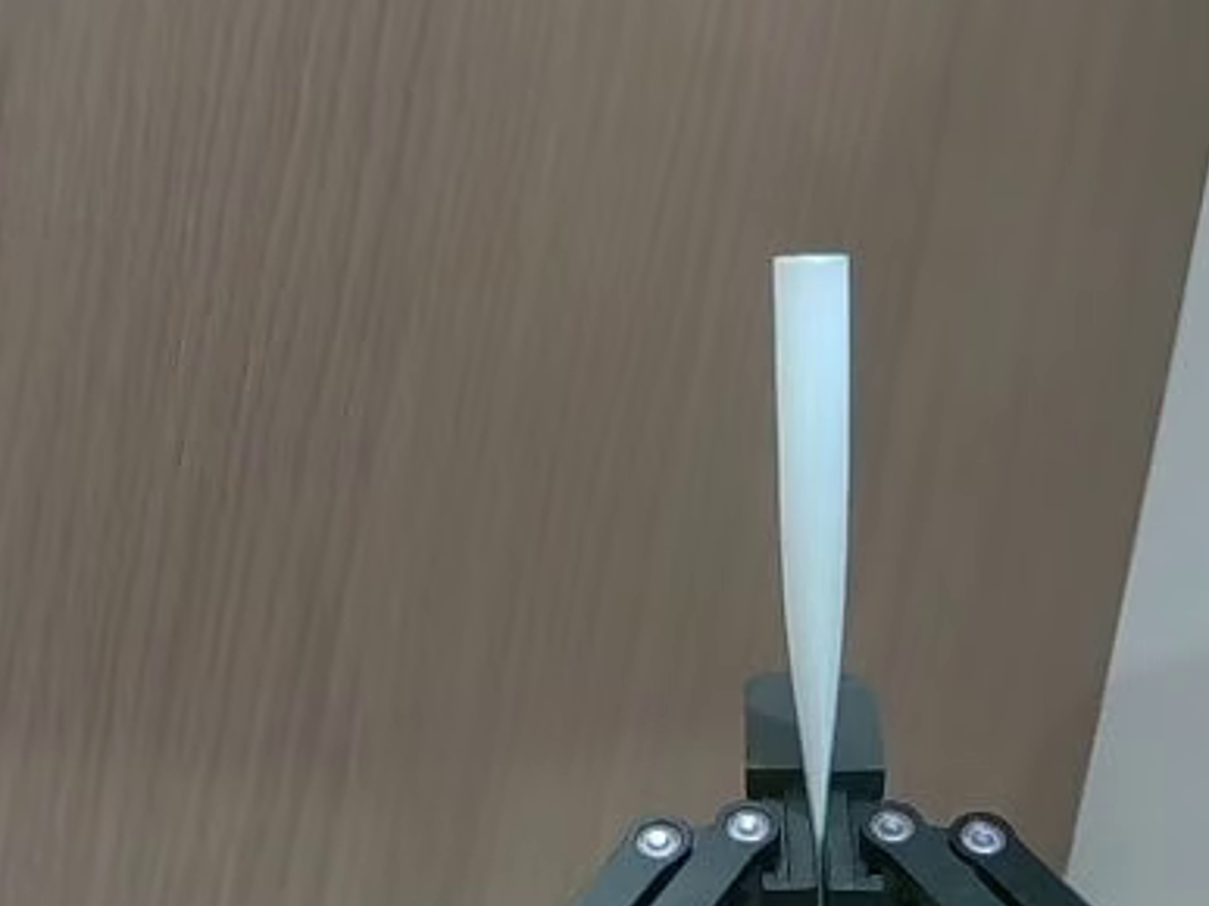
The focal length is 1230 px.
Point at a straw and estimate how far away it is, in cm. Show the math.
Position in the image: (813, 504)
Edge pixels: (812, 254), (812, 820)
Span in pixels = 820 - 254 = 566 px
True span ≈ 7.2 cm
Depth = focal length · true span / span in pixels = 1230 · 7.2 / 566 = 15.6 cm
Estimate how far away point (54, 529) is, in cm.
25.3
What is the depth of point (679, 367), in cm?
39.9
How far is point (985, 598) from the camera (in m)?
0.605
